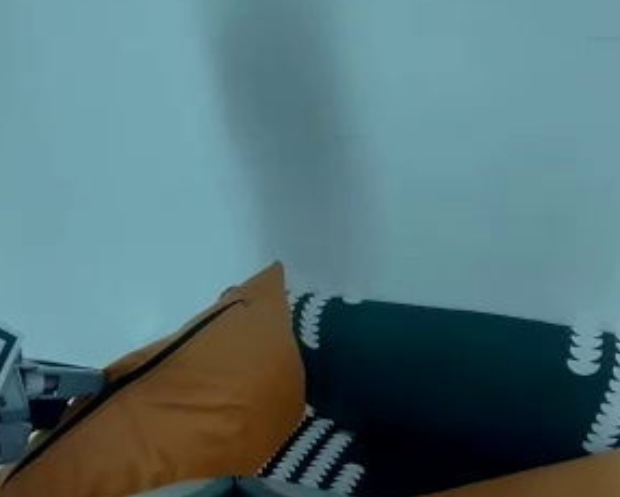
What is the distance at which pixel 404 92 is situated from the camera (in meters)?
0.43

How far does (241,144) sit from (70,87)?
611 mm

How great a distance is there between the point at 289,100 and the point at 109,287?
37.52 inches

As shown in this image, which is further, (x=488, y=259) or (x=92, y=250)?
(x=92, y=250)

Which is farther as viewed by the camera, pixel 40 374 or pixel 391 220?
pixel 391 220

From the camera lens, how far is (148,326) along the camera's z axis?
114.6cm

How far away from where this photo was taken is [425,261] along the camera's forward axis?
531 millimetres

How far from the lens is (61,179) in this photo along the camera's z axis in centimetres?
93.2

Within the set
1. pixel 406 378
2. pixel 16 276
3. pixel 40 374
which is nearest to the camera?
pixel 40 374

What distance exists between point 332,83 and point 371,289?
1.148 feet

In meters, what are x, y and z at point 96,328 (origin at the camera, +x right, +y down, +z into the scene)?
(-0.813, 0.288, 1.058)

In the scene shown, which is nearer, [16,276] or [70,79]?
[70,79]

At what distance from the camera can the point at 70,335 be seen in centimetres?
100.4

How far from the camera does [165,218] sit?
0.84 m

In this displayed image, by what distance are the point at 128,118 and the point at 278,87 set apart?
436mm

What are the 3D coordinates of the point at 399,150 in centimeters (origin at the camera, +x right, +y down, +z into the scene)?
(12.7, -13.7, 47.2)

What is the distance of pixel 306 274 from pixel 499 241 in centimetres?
36.3

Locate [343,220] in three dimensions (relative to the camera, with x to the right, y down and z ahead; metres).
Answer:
(0.057, -0.048, 0.578)

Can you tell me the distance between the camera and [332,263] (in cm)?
63.4

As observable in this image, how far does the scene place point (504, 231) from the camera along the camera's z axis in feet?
1.46

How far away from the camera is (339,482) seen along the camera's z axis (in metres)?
0.56

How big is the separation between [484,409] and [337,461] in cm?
32.6

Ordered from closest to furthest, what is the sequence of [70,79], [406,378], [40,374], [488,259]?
[40,374], [488,259], [406,378], [70,79]
